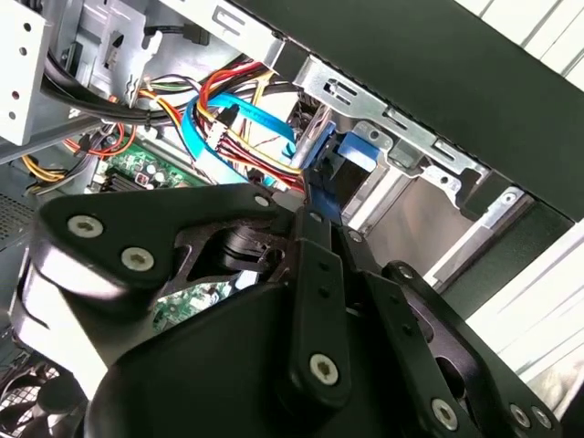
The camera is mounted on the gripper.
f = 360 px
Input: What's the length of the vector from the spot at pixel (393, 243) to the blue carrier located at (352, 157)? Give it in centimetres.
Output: 14.7
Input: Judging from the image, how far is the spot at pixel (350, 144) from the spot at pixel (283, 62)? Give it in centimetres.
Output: 4.2
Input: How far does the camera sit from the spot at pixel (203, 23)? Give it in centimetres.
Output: 12.8
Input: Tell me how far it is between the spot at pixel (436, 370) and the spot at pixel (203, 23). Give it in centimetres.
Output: 13.0
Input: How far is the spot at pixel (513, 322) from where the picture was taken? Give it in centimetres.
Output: 37.1
